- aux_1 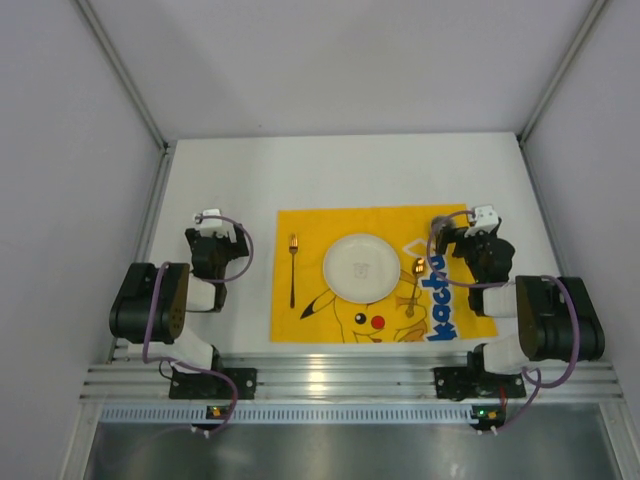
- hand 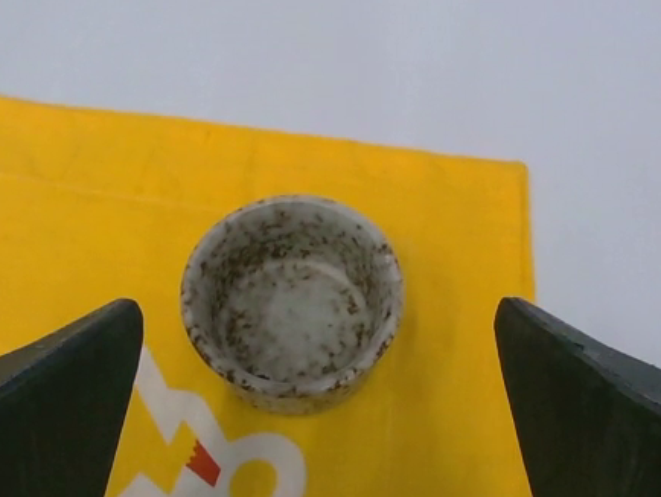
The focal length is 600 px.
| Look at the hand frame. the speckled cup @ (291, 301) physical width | 7.2 cm |
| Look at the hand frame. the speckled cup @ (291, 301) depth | 22.8 cm |
